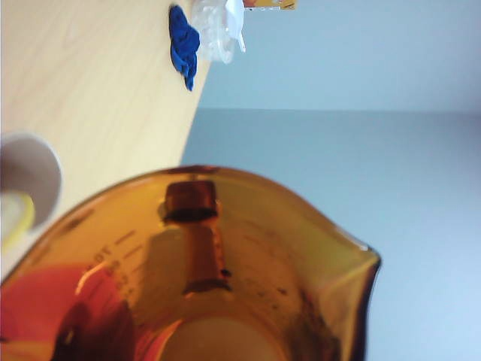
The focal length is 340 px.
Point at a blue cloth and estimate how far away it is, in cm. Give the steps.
Position in the image: (183, 45)
Edges: (169, 48), (199, 46)
Span in the image = √((199 − 169)² + (48 − 46)²) = 30 px
Real span ≈ 6.8 cm
Distance from the camera = focal length × real span ÷ span in the image = 340 × 6.8 ÷ 30 = 77.1 cm
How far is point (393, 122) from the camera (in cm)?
210.9
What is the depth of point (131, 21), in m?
0.56
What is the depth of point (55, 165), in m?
0.28
